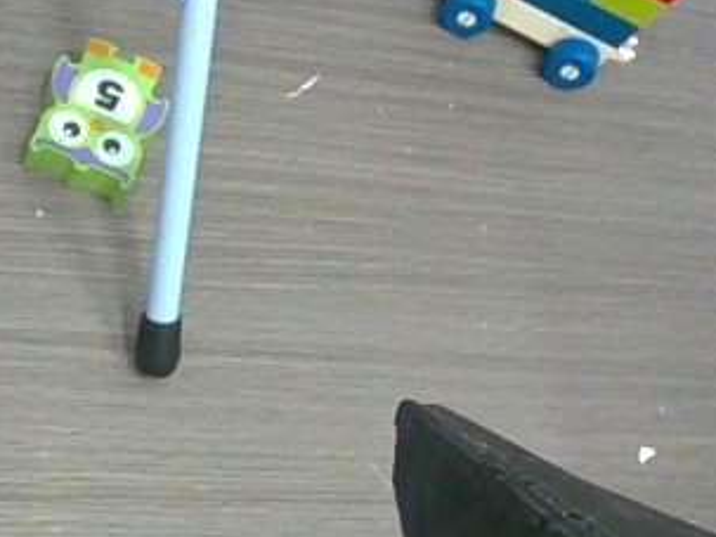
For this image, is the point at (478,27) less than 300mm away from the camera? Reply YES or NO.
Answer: NO.
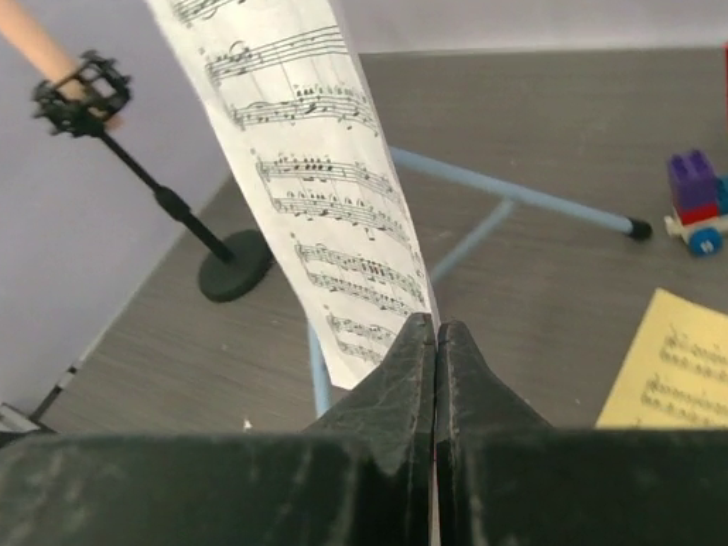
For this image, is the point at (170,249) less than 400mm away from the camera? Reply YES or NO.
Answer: NO.
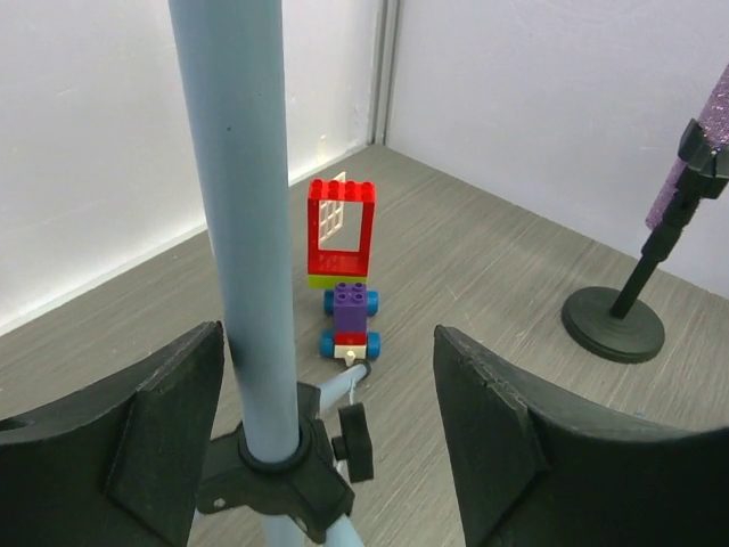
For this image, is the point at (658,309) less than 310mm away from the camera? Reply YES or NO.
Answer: NO.
